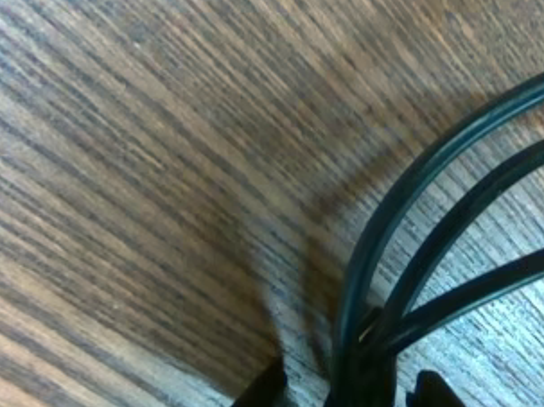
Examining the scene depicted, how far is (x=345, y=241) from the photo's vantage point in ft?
0.290

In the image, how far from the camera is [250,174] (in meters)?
0.082

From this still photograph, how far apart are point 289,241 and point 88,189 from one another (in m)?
0.028

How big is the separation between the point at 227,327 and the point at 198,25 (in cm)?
4.5

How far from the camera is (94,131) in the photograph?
0.253ft

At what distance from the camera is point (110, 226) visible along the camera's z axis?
0.083 meters

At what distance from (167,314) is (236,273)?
0.012 meters

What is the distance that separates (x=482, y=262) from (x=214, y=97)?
5.1 centimetres

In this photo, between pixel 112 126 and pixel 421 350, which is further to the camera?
pixel 421 350

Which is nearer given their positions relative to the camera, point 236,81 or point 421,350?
point 236,81

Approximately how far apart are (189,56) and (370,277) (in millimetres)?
41

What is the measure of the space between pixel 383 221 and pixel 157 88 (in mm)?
36

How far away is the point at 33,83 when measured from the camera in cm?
7.4

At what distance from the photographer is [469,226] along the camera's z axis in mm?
91

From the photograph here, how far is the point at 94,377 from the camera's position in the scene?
0.092 meters

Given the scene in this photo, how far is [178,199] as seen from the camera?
82 mm

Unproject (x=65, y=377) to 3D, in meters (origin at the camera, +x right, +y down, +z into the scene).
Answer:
(-0.030, 0.026, 0.091)

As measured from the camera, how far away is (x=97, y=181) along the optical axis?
0.262ft

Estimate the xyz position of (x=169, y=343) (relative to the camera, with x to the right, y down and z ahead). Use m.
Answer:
(-0.015, 0.021, 0.091)

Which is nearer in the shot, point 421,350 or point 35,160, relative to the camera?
point 35,160

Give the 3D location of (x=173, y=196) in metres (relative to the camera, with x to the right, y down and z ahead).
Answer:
(-0.013, -0.001, 0.082)
